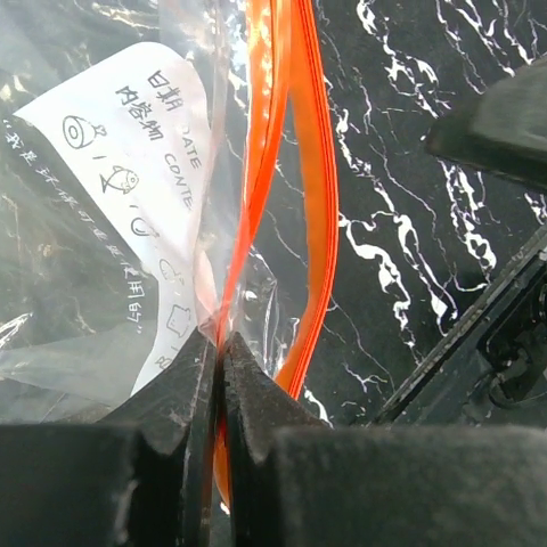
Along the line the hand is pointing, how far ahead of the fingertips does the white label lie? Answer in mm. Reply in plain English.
203 mm.
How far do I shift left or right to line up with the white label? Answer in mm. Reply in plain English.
Something like 67 mm to the left.
